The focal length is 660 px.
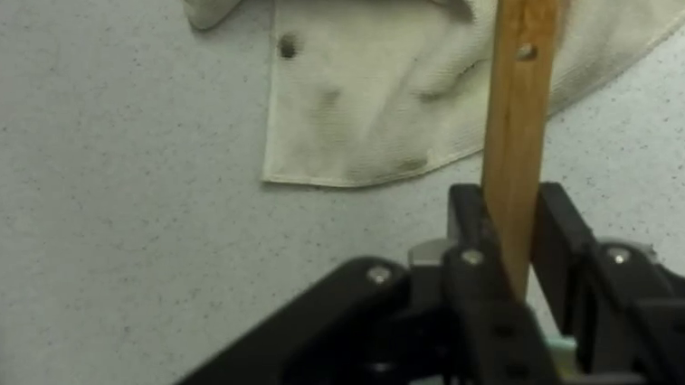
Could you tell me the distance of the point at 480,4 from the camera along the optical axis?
328mm

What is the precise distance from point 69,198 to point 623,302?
1.320ft

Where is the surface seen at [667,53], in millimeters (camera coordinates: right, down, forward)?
(172, -73, 338)

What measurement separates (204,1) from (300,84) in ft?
0.234

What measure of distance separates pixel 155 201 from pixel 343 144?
5.08 inches

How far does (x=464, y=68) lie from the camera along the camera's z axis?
1.137 feet

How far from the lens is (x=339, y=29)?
0.382 meters

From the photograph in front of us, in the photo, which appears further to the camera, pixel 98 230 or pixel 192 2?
pixel 98 230

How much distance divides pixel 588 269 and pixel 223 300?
32.2 cm

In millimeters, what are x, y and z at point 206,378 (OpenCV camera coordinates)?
(-19, 26, 98)

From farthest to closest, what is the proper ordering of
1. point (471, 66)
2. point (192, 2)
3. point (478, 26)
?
point (192, 2) → point (471, 66) → point (478, 26)

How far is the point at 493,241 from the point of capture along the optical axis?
5.31 inches

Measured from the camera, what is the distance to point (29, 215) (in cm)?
45.1

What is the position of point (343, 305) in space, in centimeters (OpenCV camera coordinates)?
(0.0, 1.9, 11.3)

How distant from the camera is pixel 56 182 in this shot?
0.444 m

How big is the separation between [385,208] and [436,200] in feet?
0.099

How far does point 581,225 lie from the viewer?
0.464 feet

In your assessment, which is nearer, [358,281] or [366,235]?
[358,281]

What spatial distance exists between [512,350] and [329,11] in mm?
317

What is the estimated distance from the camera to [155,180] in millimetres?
425

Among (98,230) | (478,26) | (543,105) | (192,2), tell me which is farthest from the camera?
(98,230)

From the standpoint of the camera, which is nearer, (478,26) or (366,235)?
(478,26)

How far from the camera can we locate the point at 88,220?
440 millimetres
